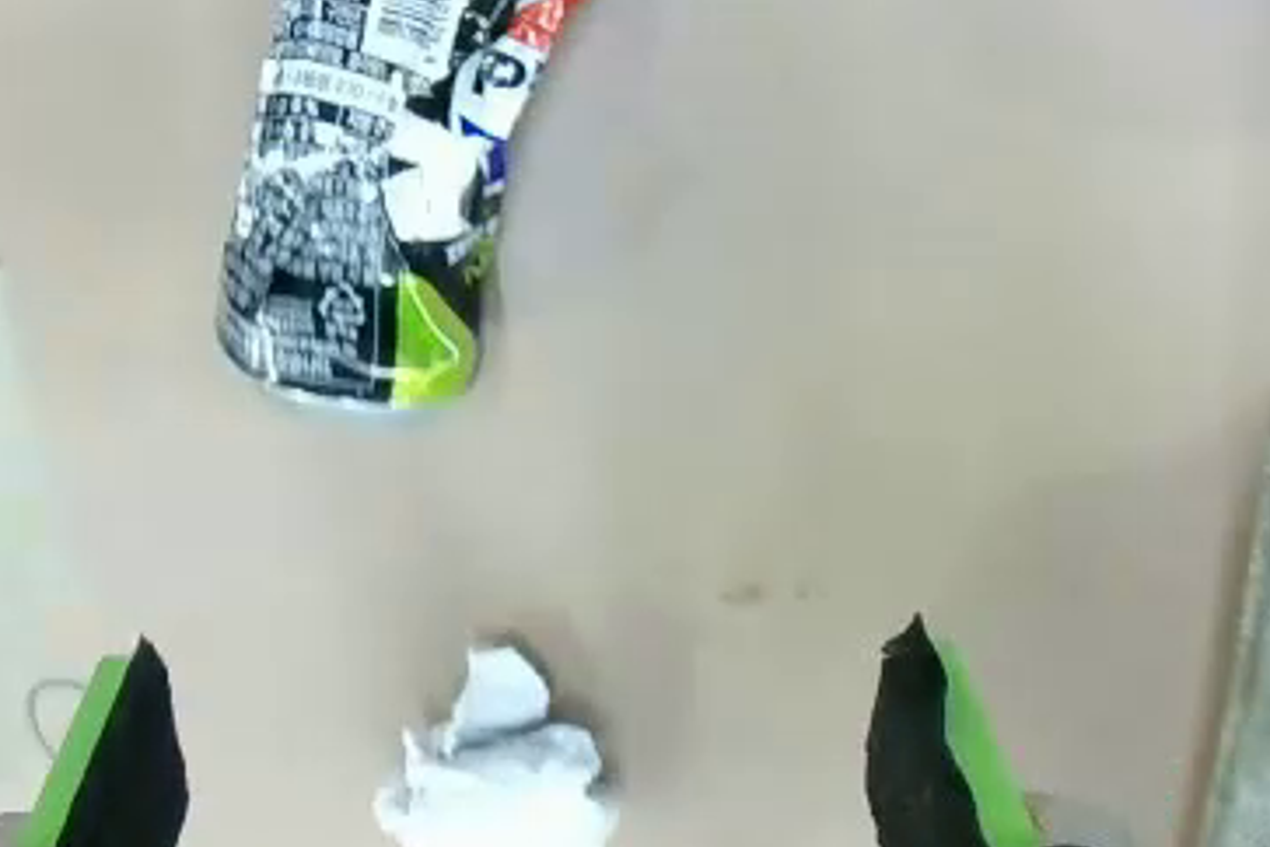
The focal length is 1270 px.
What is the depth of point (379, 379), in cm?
22.1
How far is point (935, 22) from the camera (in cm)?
21.4
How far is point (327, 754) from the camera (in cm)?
30.8
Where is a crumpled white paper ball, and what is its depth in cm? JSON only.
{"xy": [498, 771], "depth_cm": 26.1}
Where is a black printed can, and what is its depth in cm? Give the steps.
Location: (393, 134)
Edges: (264, 68), (521, 121)
Apparent size = sqrt((521 - 264)^2 + (121 - 68)^2) = 262 px
True size ≈ 4.7 cm
Depth = focal length * true size / apparent size = 1270 * 4.7 / 262 = 22.8 cm
